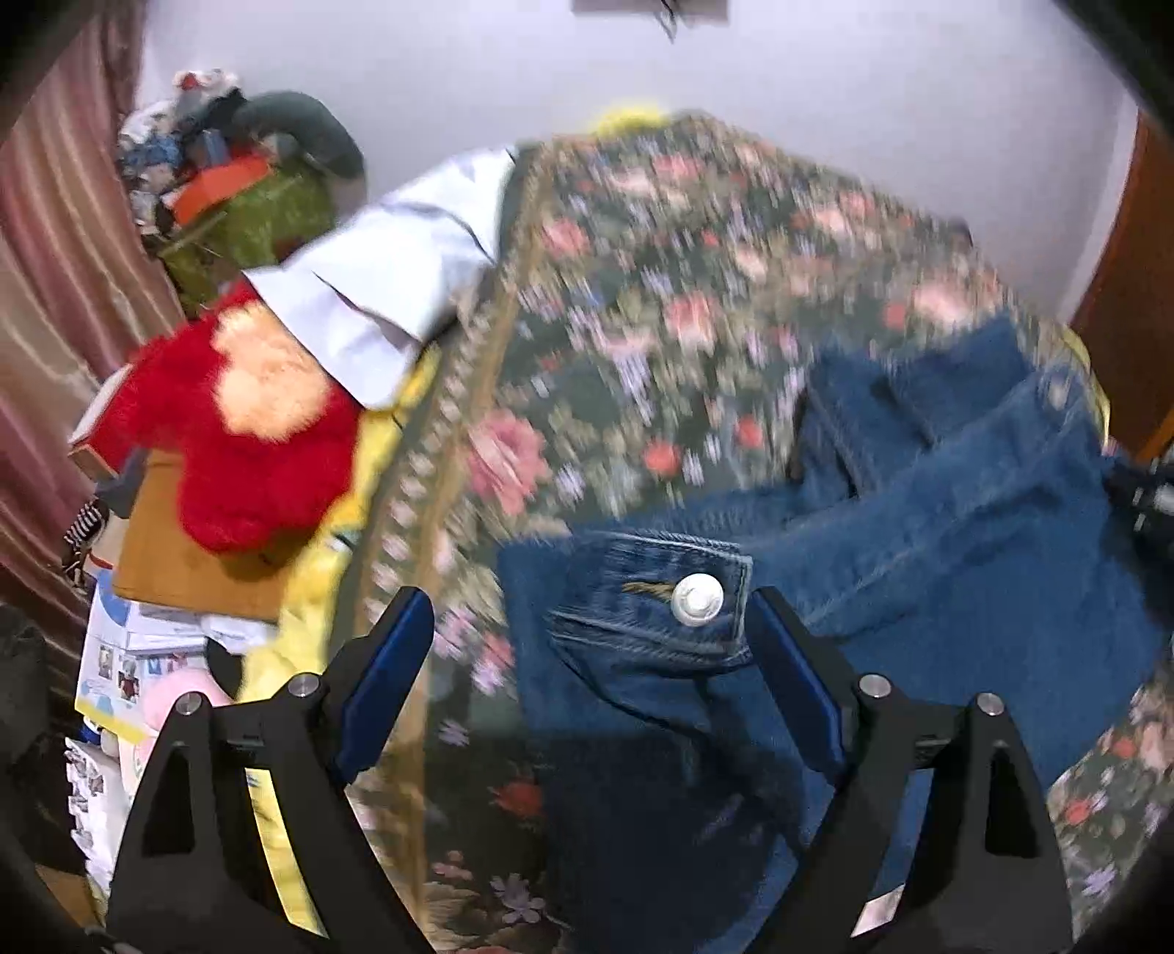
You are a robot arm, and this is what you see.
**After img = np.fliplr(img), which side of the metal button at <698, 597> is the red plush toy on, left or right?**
Right

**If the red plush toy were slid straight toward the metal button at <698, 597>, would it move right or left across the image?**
Right

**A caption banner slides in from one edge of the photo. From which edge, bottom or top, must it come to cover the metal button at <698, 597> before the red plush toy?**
Bottom

